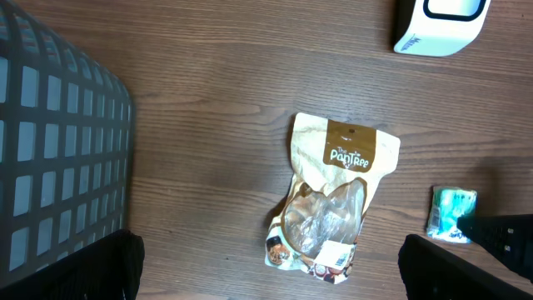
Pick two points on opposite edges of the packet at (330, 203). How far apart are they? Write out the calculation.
True size ~ 21.2 cm
Edge pixels: (314, 275), (350, 124)
Apparent size = sqrt((350 - 314)**2 + (275 - 124)**2) = 155 px
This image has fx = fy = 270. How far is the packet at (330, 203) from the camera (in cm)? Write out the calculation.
Distance = focal length * true size / apparent size = 270 * 21.2 / 155 = 36.9 cm
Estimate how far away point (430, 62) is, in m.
0.40
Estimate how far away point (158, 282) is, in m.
0.40
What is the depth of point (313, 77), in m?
0.39
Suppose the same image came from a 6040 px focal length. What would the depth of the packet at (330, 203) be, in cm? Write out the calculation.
Distance = focal length * true size / apparent size = 6040 * 21.2 / 155 = 826.1 cm
